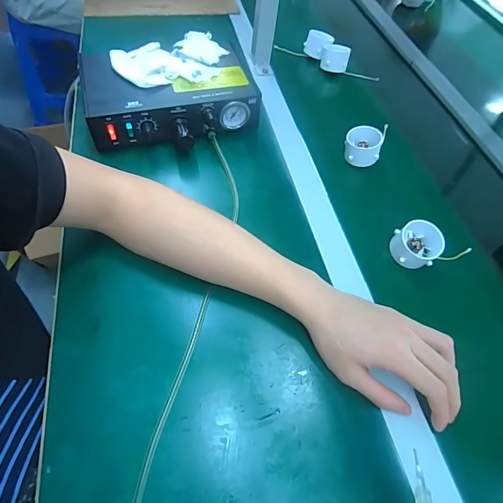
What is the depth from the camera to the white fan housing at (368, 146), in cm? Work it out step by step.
Edges: (344, 142), (383, 142)
Actual size parallel to the image plane ≈ 5.9 cm
Size in the image = 383 − 344 = 39 px
Focal length ≈ 350 px
Depth = focal length × actual size / size in the image = 350 × 5.9 / 39 = 52.9 cm
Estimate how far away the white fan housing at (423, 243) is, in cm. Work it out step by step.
Edges: (389, 244), (445, 244)
Actual size parallel to the image plane ≈ 6.9 cm
Size in the image = 445 − 389 = 56 px
Depth = focal length × actual size / size in the image = 350 × 6.9 / 56 = 43.1 cm
